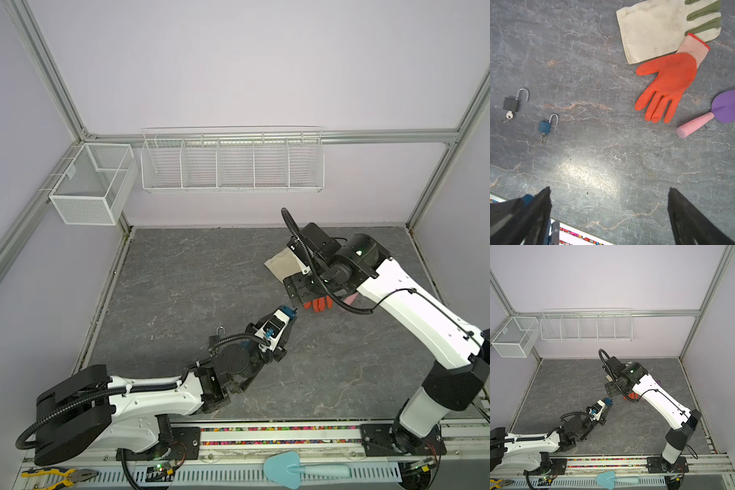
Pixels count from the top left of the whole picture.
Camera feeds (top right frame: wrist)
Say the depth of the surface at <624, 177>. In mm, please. Approx. 359 mm.
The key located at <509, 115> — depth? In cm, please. Approx. 33.5 cm.
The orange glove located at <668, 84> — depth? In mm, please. Approx. 331 mm.
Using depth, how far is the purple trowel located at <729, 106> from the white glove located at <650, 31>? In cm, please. Approx. 26.3 cm.
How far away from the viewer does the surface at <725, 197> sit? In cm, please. Approx. 37.4 cm.
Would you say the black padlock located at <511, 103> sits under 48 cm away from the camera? Yes.
